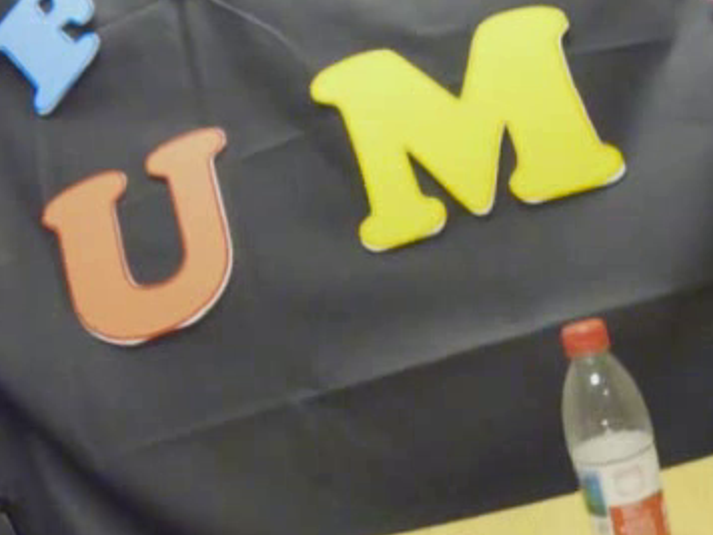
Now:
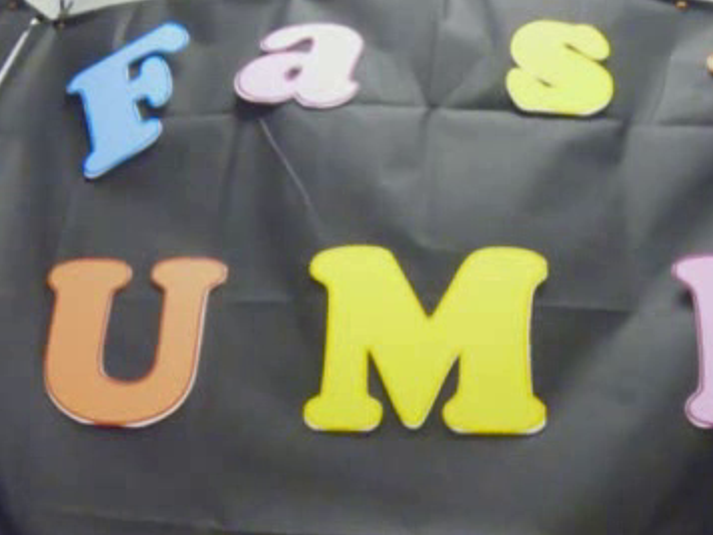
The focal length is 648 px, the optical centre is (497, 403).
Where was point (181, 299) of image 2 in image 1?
[187, 179]
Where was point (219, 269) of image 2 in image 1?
[215, 135]
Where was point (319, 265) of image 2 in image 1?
[320, 88]
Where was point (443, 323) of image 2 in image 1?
[476, 99]
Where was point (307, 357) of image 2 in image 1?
[343, 181]
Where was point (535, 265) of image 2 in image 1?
[552, 17]
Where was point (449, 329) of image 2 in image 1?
[485, 103]
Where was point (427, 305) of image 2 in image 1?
[452, 87]
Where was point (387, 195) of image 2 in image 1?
[365, 3]
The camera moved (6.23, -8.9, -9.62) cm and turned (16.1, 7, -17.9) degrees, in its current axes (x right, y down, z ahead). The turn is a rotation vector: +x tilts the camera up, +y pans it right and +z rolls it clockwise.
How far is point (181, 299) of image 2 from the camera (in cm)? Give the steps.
In image 1: (187, 179)
Lens distortion: too large to triangulate
Depth ≈ 92.2 cm
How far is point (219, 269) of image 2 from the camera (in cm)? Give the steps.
In image 1: (215, 135)
Lens distortion: too large to triangulate
Depth ≈ 93.7 cm
